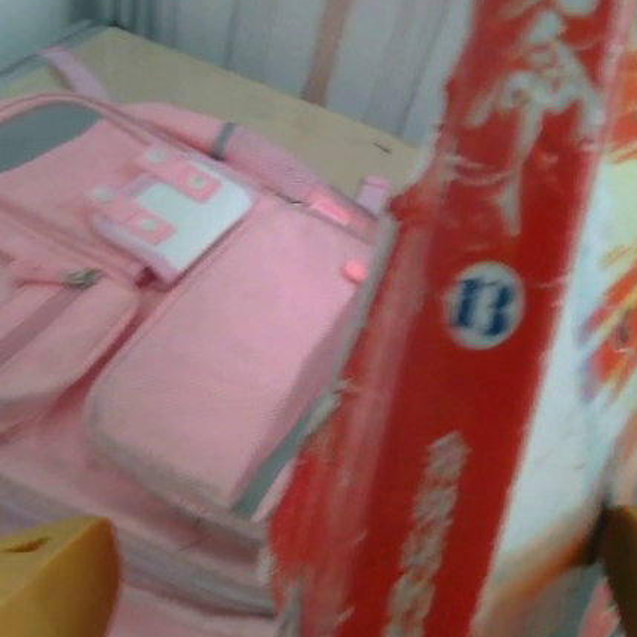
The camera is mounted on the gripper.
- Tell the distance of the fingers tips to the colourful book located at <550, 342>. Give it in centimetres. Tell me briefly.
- Approximately 4.7cm.
